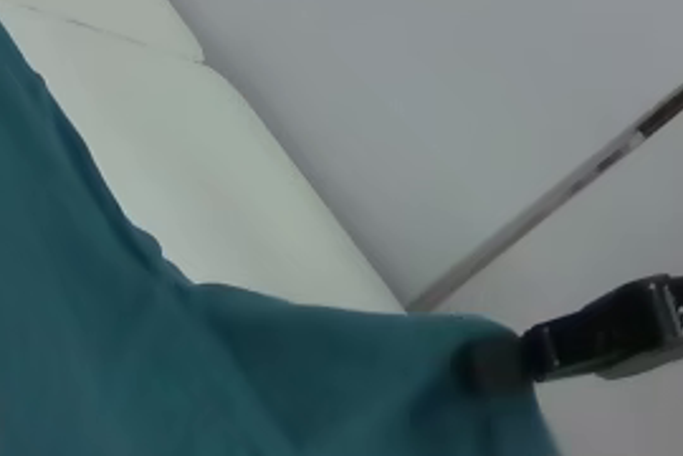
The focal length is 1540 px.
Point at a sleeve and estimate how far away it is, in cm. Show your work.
Location: (365, 391)
Edge pixels: (287, 435), (449, 317)
Apparent size = √((449 - 287)² + (435 - 317)²) = 200 px
Actual size ≈ 8.0 cm
Depth = focal length · actual size / apparent size = 1540 · 8.0 / 200 = 61.6 cm
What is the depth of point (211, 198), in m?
0.720
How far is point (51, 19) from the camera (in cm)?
72.3
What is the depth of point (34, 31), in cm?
69.2
